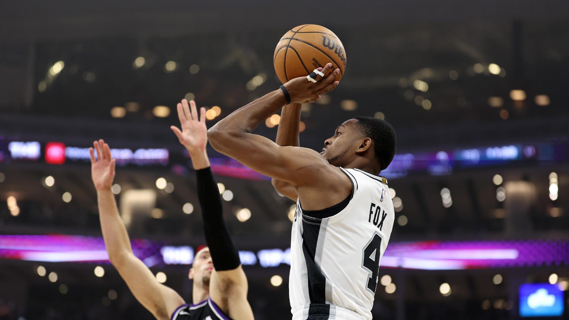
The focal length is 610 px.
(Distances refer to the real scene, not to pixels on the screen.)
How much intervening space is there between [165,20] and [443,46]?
12466 millimetres

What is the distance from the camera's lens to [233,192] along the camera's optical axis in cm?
2655

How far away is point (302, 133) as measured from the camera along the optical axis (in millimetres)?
25844

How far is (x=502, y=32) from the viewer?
25.2m

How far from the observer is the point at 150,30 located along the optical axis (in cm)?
2036

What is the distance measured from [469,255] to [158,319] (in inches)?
736

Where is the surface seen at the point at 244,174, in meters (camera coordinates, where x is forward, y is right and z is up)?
(25.17, -1.68, -0.60)

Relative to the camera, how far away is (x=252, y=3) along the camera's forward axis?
61.4ft

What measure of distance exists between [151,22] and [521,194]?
15.0 m

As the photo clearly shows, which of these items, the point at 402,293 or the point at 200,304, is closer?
the point at 200,304

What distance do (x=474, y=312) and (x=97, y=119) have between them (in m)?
16.3

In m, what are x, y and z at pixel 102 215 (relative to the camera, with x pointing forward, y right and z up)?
(4.51, -1.35, -0.41)

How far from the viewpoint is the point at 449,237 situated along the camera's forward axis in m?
21.9

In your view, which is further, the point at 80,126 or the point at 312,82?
the point at 80,126

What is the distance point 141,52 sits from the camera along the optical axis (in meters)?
27.6

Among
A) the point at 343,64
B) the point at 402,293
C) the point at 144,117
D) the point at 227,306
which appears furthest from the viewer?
the point at 144,117

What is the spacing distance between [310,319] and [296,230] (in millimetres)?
447

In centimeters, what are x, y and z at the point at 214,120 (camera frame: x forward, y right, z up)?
(2564, -298, 169)

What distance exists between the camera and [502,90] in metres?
25.0

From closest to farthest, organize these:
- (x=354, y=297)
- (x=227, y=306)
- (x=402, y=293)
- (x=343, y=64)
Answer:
1. (x=354, y=297)
2. (x=343, y=64)
3. (x=227, y=306)
4. (x=402, y=293)

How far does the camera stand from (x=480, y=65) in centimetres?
2633

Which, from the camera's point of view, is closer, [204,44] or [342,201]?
[342,201]

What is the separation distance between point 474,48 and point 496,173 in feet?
20.8
